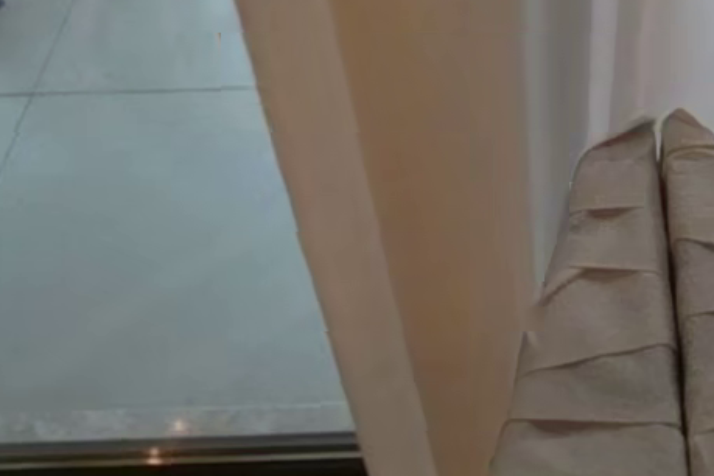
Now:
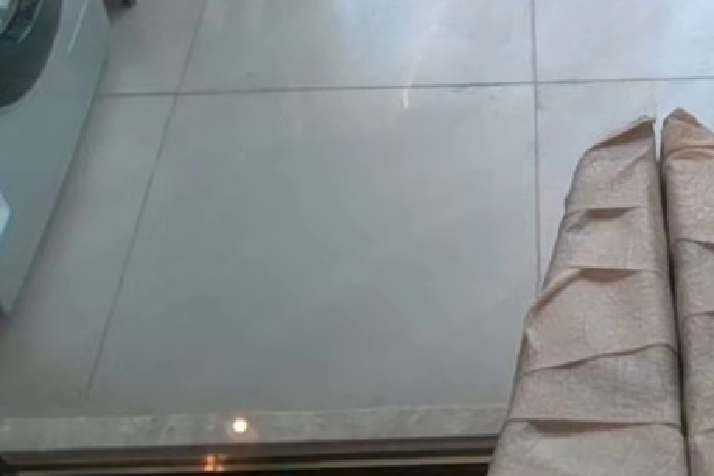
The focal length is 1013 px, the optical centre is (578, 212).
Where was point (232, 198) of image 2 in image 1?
[73, 199]
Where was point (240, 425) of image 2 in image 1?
[50, 424]
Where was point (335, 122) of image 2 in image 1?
[185, 124]
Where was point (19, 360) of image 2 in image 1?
out of view
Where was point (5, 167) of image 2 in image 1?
out of view
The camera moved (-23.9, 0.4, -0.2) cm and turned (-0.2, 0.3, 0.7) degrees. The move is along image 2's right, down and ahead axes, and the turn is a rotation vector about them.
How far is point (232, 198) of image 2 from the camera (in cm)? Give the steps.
Match in image 1: (73, 199)
Lens distortion: small
Without the rotation = (73, 199) rotated by (0.2, -0.3, -0.7) degrees = (66, 202)
Parallax in x = 66 − 232 = -166 px
Pixels from centre = 66 − 578 = -512 px
Depth = (focal length × move right − pixels from centre × move ahead) ÷ parallax = (1013 × (-23.9) − (-512) × (-0.2)) ÷ (-166) = (-24210.7 − 102.4) ÷ (-166) = -24313.1 ÷ (-166) = 146.5 cm
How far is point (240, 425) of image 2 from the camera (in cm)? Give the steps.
Match in image 1: (50, 424)
Lens distortion: small
Without the rotation = (50, 424) rotated by (0.2, -0.3, -0.7) degrees = (46, 427)
Parallax in x = 46 − 240 = -194 px
Pixels from centre = 46 − 578 = -532 px
Depth = (focal length × move right − pixels from centre × move ahead) ÷ parallax = (1013 × (-23.9) − (-532) × (-0.2)) ÷ (-194) = (-24210.7 − 106.4) ÷ (-194) = -24317.1 ÷ (-194) = 125.3 cm
